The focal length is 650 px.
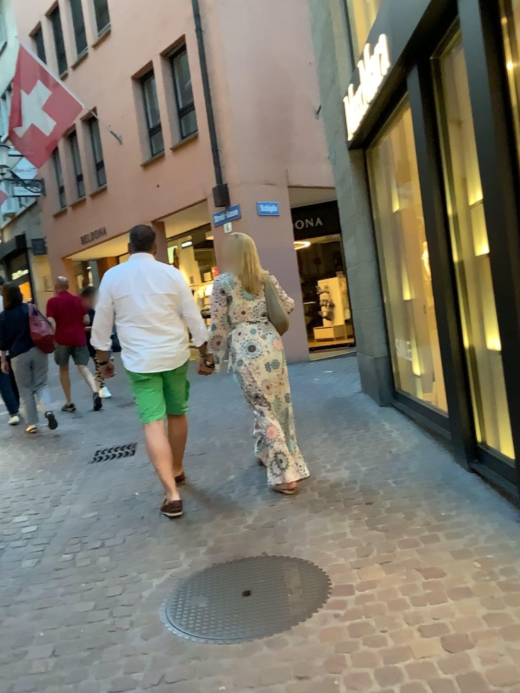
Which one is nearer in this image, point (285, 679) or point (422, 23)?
point (285, 679)

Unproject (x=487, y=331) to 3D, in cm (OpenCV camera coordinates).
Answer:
(130, -9, 373)

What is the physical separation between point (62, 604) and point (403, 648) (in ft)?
5.11

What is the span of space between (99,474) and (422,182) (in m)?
3.13

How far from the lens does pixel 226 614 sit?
269 centimetres

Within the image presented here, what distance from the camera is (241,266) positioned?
4.18 metres

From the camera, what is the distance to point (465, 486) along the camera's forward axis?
3669 mm

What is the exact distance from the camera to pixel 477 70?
9.29 feet

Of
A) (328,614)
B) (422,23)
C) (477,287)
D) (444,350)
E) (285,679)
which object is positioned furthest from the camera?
(444,350)

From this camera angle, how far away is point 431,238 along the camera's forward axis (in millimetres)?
3939

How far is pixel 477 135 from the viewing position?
2931 millimetres

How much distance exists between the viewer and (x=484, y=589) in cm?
255

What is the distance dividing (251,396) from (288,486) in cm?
60

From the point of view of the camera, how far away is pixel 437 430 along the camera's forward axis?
4.75 m

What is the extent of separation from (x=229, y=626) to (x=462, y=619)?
88 centimetres

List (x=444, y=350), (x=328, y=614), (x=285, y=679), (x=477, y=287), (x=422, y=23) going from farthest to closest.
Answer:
1. (x=444, y=350)
2. (x=477, y=287)
3. (x=422, y=23)
4. (x=328, y=614)
5. (x=285, y=679)

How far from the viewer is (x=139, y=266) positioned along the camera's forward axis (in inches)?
158

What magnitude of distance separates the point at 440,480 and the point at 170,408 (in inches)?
66.2

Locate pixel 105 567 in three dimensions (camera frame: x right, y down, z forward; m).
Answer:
(-0.77, 1.10, 3.31)

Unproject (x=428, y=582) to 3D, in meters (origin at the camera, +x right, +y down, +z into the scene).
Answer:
(0.68, 0.96, 2.67)

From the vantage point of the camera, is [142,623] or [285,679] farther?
[142,623]

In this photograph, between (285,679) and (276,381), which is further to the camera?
(276,381)

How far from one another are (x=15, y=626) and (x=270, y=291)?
7.75 feet
